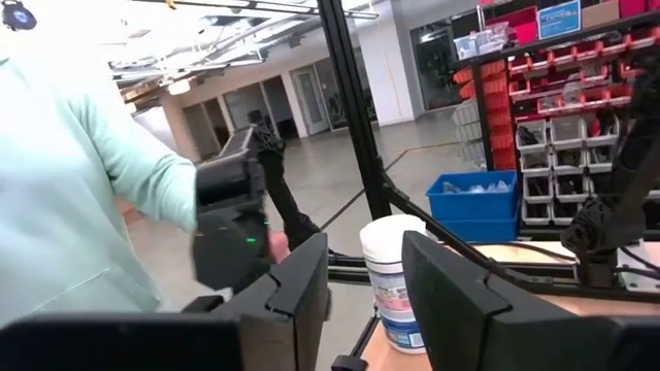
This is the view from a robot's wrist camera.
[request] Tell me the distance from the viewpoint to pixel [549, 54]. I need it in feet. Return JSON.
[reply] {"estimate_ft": 5.8}
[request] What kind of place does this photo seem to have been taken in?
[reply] It looks like a workshop or lab with shelves of storage bins and an open floor.
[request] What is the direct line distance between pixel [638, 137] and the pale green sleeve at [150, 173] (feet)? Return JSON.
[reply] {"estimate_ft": 2.2}
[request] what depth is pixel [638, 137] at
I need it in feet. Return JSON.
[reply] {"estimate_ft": 1.4}
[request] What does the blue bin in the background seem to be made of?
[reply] It seems to be made of plastic.
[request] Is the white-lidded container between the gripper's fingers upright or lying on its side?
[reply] Roughly upright
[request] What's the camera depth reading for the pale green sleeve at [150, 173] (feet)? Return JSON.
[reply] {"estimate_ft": 1.7}
